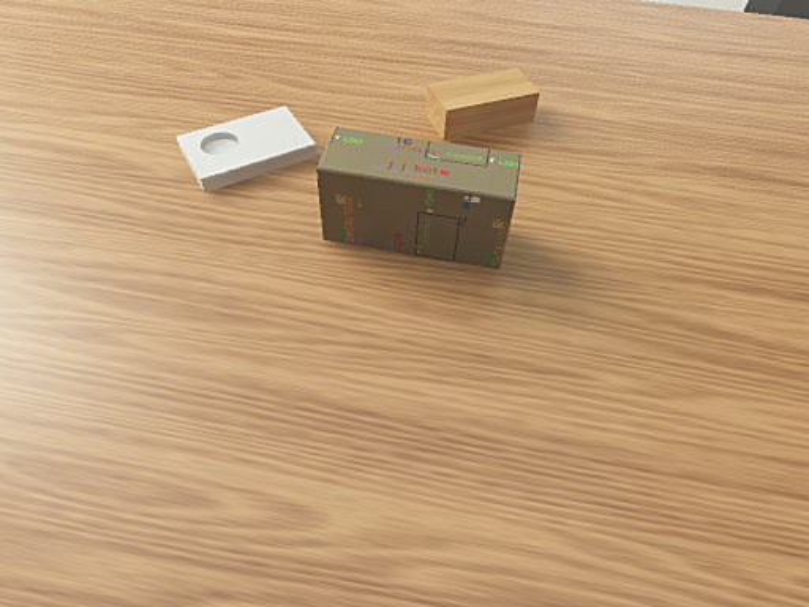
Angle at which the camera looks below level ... 51 degrees
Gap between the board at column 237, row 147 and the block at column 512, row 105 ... 3 inches
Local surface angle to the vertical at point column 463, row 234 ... 0 degrees
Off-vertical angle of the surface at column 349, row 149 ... 90 degrees
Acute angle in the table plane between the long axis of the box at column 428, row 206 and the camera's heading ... 81 degrees
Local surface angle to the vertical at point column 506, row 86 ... 90 degrees
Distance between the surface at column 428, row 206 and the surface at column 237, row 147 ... 5 inches
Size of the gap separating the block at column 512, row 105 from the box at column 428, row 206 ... 2 inches
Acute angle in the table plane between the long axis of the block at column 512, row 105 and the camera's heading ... 67 degrees
